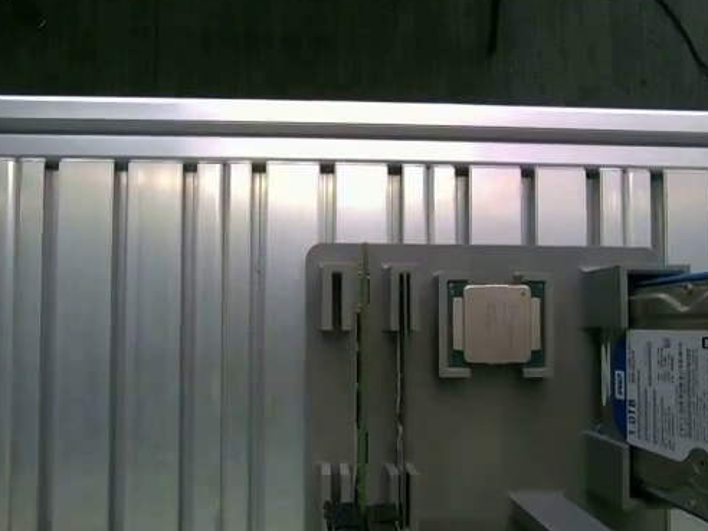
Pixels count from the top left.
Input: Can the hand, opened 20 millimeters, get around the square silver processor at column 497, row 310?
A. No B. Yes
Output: A
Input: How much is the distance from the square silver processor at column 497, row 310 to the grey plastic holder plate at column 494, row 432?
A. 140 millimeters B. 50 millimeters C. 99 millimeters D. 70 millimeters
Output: D
